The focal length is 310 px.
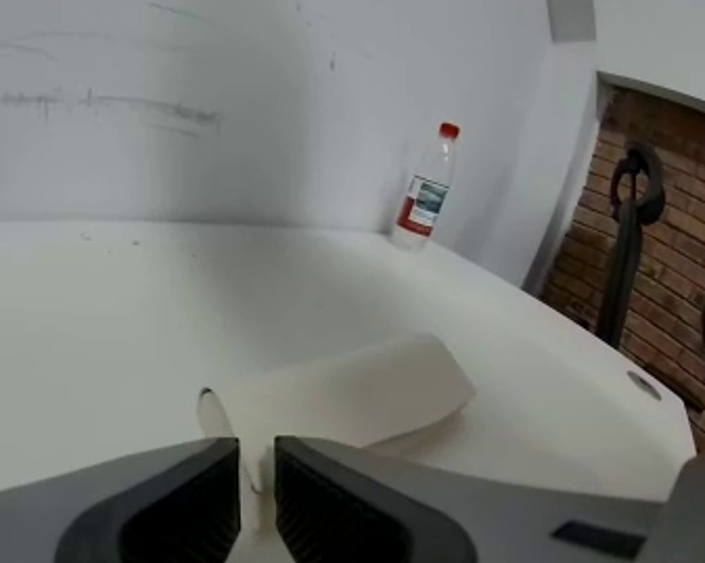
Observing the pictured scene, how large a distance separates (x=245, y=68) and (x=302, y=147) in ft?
0.47

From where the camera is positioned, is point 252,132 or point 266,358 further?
point 252,132

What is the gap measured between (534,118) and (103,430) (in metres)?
1.27

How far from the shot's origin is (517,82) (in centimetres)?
82.3

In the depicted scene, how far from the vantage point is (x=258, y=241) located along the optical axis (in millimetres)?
397

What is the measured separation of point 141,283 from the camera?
22.5 centimetres

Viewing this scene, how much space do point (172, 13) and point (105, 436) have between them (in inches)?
16.38

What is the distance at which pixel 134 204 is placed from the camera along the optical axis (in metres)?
0.32

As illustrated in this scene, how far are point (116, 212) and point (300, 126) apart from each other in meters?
0.29

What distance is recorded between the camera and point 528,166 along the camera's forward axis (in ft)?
3.33

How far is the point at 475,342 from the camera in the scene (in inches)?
14.21

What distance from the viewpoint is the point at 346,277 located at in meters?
0.39

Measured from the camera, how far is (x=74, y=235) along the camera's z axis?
24.3 centimetres

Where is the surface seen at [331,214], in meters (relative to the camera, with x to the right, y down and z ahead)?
(-0.034, -0.118, 0.554)

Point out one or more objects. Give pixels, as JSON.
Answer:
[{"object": "case", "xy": [360, 396]}]

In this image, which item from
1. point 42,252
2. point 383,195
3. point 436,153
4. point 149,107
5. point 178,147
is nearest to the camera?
point 42,252

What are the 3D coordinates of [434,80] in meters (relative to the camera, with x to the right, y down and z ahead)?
(0.181, -0.392, 0.585)

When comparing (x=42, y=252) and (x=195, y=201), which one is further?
(x=195, y=201)
